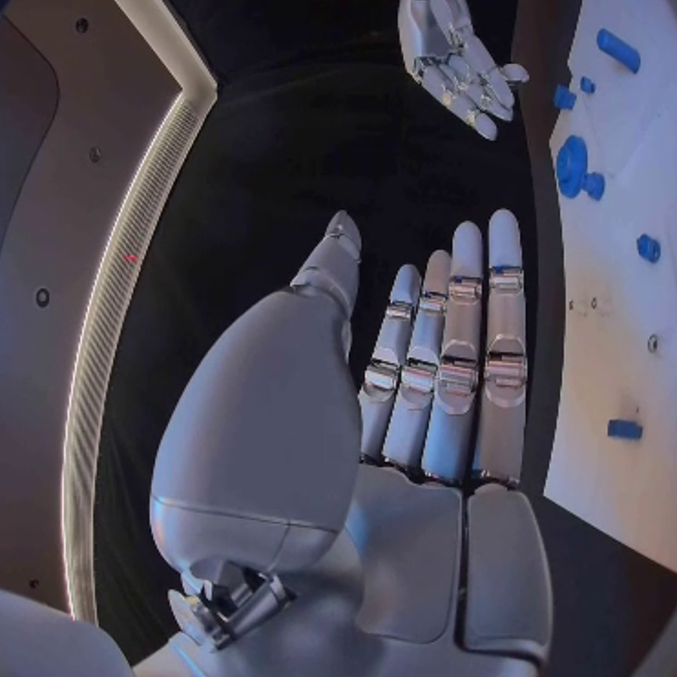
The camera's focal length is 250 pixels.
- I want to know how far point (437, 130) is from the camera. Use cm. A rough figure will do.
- 60 cm from the camera.
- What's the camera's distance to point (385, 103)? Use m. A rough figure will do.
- Approximately 0.67 m.
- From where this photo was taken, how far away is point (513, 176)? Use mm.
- About 520 mm.
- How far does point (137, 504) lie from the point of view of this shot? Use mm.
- 739 mm.
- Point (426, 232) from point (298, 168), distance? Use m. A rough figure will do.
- Straight line: 0.46 m.
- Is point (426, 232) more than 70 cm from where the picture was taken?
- no
